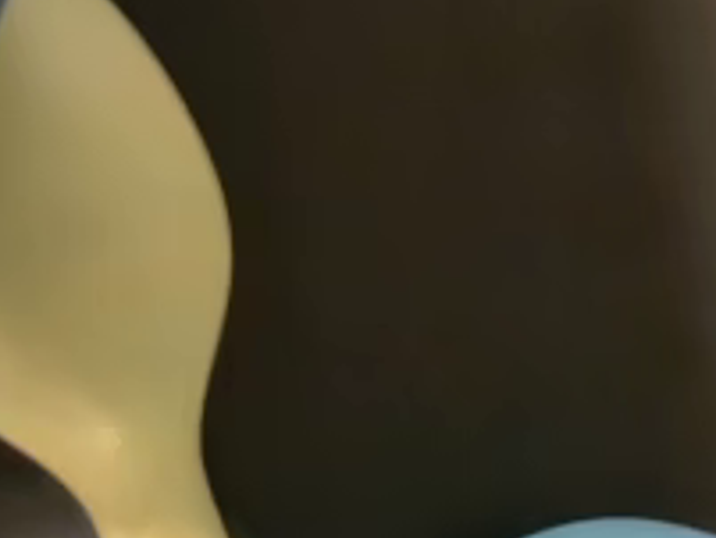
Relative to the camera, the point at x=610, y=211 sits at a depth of 13.6 cm.
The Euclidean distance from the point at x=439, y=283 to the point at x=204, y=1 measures 3.9 cm.
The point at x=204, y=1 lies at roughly 12.3 cm from the camera.
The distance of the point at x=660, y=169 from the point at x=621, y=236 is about 0.9 cm.
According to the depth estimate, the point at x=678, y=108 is 13.8 cm from the camera.
